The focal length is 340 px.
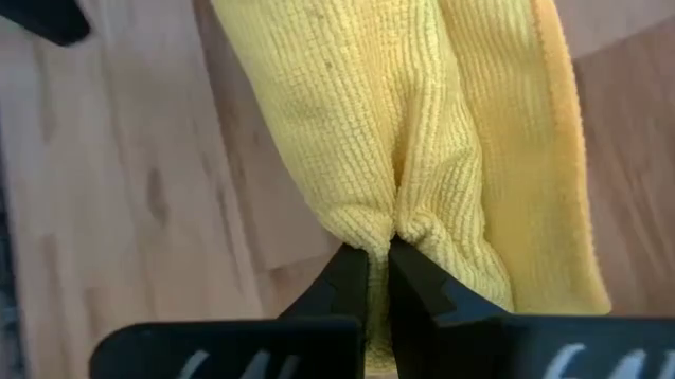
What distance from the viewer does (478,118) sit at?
100mm

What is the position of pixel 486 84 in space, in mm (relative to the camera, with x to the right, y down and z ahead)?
(43, -30, 98)

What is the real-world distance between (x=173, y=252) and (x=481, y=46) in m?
0.172

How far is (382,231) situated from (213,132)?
0.357 feet

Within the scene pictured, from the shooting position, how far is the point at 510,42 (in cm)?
9.2

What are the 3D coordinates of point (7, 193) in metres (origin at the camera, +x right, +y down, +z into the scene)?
(-0.321, 0.004, 0.335)

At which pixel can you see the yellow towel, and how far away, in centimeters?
[423, 138], 9.7 centimeters

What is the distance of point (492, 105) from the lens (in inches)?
3.84

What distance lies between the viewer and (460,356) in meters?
0.047

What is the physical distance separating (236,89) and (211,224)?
0.065 metres

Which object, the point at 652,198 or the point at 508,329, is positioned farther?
the point at 652,198

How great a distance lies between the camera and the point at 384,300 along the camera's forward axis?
0.295 feet

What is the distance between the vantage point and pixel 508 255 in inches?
3.79

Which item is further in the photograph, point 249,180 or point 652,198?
point 249,180

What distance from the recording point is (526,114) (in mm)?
93

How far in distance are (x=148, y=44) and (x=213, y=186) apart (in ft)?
0.331

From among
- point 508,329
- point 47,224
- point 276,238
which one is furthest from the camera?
point 47,224

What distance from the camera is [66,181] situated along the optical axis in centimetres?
26.1
